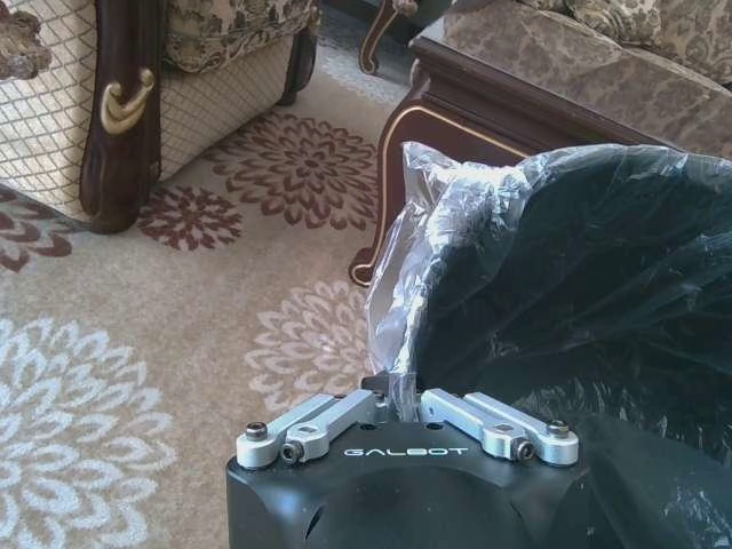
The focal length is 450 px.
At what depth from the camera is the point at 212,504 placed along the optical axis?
601 mm

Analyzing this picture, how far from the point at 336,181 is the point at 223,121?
334mm

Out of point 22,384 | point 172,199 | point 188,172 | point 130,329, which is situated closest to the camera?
point 22,384

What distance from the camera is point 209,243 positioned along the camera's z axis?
0.944 metres

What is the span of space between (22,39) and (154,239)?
463 millimetres

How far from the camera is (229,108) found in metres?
1.094

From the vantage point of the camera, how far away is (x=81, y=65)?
64.6 cm

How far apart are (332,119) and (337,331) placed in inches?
36.17

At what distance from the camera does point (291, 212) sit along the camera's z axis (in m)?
1.102

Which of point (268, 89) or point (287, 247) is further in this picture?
point (268, 89)

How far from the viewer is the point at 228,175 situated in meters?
1.126

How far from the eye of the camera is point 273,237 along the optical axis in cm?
101.9

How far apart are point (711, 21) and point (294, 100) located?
1.819 metres

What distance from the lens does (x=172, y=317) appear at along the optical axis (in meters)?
0.788

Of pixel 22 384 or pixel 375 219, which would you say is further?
pixel 375 219

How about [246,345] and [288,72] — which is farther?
[288,72]

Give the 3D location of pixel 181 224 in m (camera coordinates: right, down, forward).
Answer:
(-0.400, -0.119, 0.954)

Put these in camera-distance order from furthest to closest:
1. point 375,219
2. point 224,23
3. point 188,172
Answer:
point 375,219 → point 188,172 → point 224,23

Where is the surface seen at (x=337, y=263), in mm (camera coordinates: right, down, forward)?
(-71, -39, 1024)

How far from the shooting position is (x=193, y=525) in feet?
1.895

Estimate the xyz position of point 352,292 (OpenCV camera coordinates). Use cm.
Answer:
(-3.5, 2.5, 97.5)

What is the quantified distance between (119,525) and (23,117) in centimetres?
61.9

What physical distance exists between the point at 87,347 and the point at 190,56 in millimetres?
533
